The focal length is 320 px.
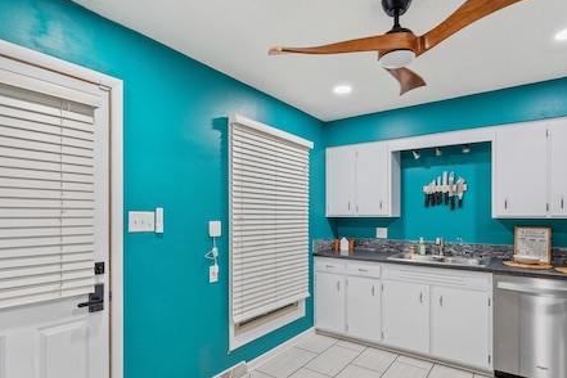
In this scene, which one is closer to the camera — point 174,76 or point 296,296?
point 174,76

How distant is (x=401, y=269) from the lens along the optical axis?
322 cm

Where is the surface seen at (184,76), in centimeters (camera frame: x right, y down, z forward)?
(-75, -83, 245)

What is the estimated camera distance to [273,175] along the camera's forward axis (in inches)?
125

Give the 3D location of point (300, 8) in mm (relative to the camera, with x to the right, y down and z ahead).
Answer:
(96, -1049, 1954)

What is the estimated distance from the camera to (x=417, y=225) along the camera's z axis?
3.79m

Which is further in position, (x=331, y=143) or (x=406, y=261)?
(x=331, y=143)

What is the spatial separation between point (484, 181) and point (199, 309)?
310 cm

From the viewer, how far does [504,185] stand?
122 inches

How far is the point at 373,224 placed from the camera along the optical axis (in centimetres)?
411

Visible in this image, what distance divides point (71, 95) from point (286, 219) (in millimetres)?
2140

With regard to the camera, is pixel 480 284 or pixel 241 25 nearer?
pixel 241 25

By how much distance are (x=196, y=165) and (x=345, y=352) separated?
2.40 m

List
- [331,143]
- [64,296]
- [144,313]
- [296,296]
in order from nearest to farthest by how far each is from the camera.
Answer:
[64,296] → [144,313] → [296,296] → [331,143]

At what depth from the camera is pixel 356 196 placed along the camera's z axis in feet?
12.9

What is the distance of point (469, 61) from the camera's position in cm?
265

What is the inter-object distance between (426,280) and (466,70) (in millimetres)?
1920

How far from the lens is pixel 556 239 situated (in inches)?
119

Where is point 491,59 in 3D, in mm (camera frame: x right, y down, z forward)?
(1636, -1003, 2630)

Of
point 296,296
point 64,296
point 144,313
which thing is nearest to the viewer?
point 64,296

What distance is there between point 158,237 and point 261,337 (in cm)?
152

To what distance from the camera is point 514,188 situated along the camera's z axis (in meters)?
3.04

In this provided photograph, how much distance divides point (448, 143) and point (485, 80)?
2.21ft
